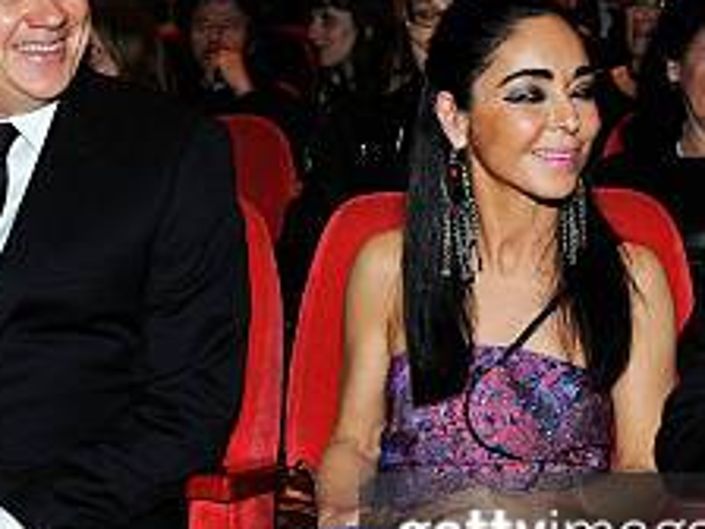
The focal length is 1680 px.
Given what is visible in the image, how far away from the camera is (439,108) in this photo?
2.59m

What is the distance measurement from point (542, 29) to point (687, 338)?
0.49m

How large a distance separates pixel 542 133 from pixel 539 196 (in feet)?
0.30

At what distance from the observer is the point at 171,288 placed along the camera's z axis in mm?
2394

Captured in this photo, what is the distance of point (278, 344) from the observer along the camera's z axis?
2.56 metres

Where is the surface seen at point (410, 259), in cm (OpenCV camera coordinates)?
(8, -1, 251)

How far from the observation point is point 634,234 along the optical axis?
2598 millimetres

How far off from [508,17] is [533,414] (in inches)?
22.9

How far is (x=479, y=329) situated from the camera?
251cm

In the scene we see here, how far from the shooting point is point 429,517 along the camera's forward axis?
2.23 m

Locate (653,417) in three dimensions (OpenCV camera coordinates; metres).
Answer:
(0.43, 0.22, 2.45)

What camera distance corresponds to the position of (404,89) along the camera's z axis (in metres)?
4.23

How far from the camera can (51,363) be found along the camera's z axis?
93.0 inches

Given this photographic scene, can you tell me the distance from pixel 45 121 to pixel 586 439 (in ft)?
3.02

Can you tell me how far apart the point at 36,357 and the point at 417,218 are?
0.61m

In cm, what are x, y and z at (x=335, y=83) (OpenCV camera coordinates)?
(-5, -54, 509)

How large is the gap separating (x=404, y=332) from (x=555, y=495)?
34 centimetres

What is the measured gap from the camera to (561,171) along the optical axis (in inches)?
96.9
